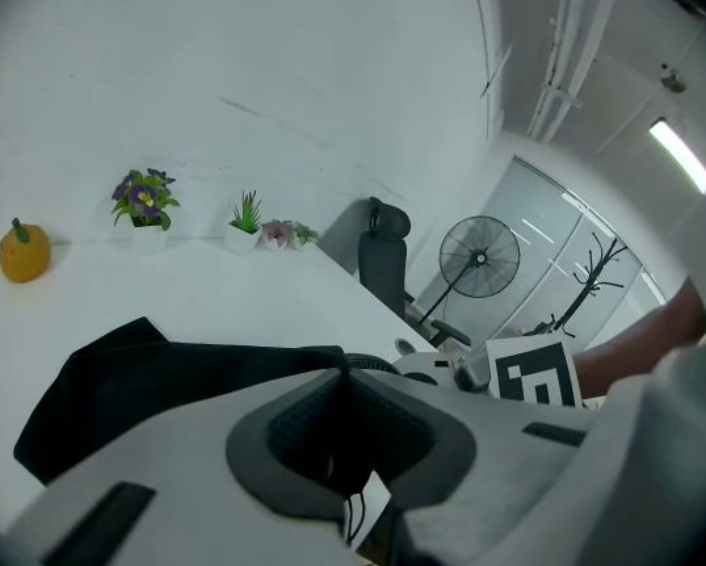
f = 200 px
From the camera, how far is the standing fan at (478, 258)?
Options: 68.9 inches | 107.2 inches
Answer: 68.9 inches
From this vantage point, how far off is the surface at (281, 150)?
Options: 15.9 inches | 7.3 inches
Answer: 15.9 inches
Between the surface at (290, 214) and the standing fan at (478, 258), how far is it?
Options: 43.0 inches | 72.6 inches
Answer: 72.6 inches
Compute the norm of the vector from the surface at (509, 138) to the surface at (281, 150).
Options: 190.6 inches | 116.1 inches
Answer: 116.1 inches
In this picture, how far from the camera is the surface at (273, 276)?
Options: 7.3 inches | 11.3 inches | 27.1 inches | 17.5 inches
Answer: 17.5 inches
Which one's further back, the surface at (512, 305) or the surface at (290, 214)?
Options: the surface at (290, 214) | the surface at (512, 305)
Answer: the surface at (512, 305)
